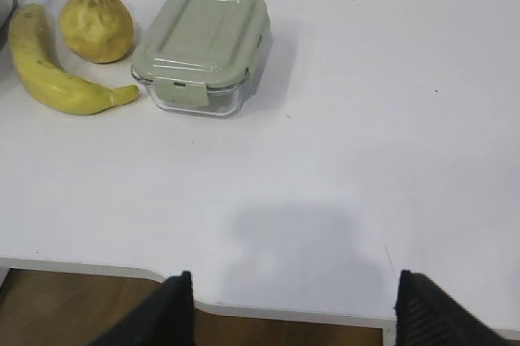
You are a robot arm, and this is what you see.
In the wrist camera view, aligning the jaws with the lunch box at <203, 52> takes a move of 7 cm to the left and 3 cm up.
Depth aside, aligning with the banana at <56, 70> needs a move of 21 cm to the left and 1 cm up.
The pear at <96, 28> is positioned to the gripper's left.
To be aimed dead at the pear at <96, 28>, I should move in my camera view up.
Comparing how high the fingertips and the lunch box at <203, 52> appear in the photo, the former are lower.
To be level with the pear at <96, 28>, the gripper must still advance 38 cm.
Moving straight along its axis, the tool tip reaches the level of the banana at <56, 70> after 34 cm.
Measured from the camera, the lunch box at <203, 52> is 40 cm away.
